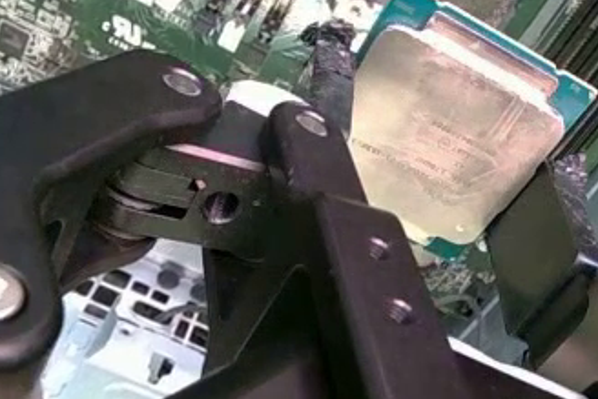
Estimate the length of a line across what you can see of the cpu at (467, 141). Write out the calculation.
True size ≈ 4.2 cm
Endpoints: (355, 73), (530, 179)
Size in the image = √((530 - 355)² + (179 - 73)²) = 205 px
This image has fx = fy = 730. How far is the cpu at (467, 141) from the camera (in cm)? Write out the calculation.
Distance = focal length · true size / size in the image = 730 · 4.2 / 205 = 15.0 cm
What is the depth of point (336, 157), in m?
0.105
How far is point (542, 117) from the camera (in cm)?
14.1
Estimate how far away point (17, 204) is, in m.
0.070
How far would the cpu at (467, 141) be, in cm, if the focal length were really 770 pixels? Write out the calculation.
Distance = focal length · true size / size in the image = 770 · 4.2 / 205 = 15.8 cm
